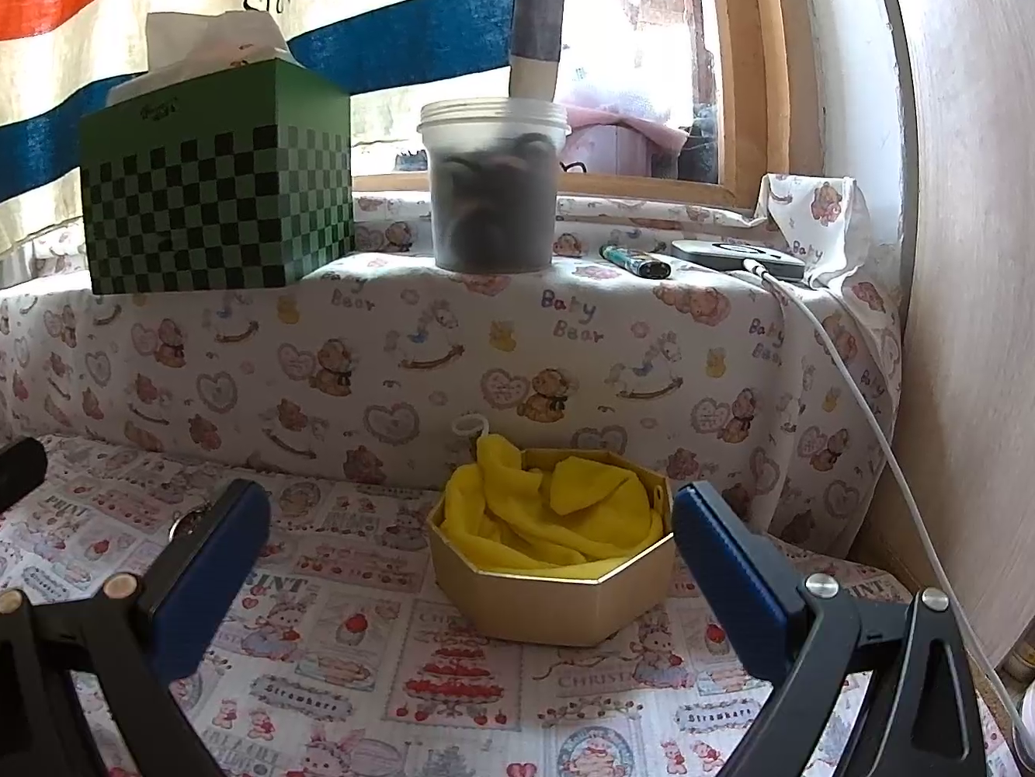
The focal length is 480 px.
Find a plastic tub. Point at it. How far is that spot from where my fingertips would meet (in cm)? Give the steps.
Where the fingertips would meet: at (477, 476), depth ≈ 12.9 cm
Plastic tub: at (491, 149), depth ≈ 25.6 cm
Ahead = object depth - fingertip depth = 25.6 - 12.9 = 12.7 cm
Right of the fingertips ≈ 0.9 cm
Down from the fingertips ≈ -14.8 cm
Distance = sqrt(ahead^2 + right^2 + down^2) = sqrt(12.7^2 + 0.9^2 + (-14.8)^2) = 19.5 cm
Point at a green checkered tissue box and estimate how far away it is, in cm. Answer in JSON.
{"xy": [214, 180], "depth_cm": 23.2}
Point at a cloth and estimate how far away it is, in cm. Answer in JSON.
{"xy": [573, 520], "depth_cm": 24.1}
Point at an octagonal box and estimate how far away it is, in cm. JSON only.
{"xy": [516, 608], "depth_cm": 17.6}
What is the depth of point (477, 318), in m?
0.27
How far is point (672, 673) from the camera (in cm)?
15.5
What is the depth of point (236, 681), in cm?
14.7
